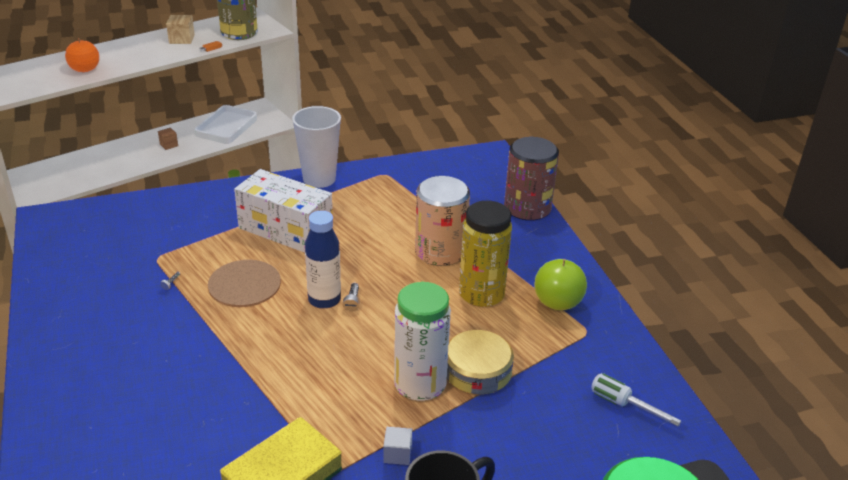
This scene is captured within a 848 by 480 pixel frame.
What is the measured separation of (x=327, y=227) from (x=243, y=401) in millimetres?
238

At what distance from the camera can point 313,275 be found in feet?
3.928

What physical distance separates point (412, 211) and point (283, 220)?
0.212m

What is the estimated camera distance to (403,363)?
41.95 inches

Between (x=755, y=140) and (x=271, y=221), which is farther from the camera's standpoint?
(x=755, y=140)

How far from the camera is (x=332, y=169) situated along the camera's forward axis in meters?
1.457

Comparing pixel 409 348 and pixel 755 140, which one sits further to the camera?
pixel 755 140

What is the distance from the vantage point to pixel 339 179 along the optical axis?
4.884ft

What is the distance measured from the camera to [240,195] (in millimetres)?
1326

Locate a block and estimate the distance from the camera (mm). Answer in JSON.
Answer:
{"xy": [397, 445], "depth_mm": 1004}

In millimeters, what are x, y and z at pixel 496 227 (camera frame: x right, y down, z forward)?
(91, -16, 1159)

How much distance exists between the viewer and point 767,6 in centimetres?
278.2

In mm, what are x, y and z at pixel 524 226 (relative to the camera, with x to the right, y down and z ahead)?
(153, -21, 1398)

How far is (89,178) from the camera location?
82.17 inches

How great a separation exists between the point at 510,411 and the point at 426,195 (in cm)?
32.7

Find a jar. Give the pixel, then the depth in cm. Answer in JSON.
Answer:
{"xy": [485, 253], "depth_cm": 117.9}

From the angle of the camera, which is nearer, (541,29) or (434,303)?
(434,303)

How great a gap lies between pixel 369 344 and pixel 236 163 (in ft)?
5.195

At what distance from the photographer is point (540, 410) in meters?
1.095
